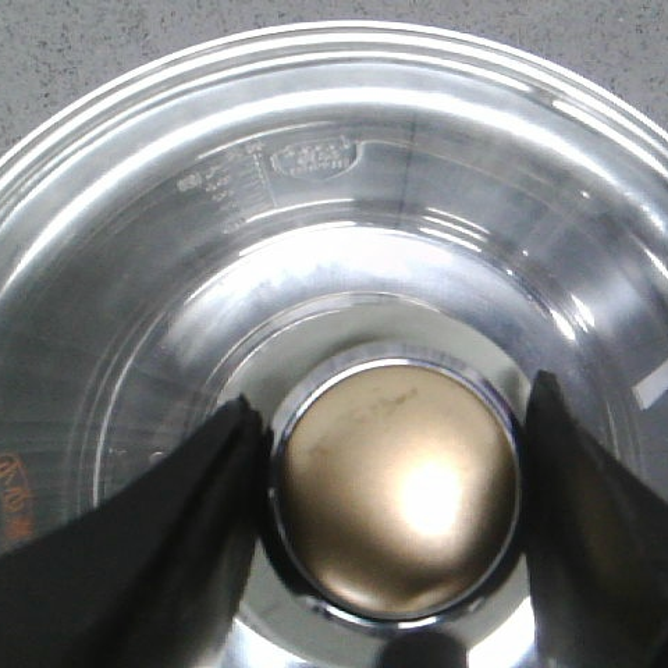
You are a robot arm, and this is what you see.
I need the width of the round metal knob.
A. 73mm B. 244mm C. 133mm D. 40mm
D
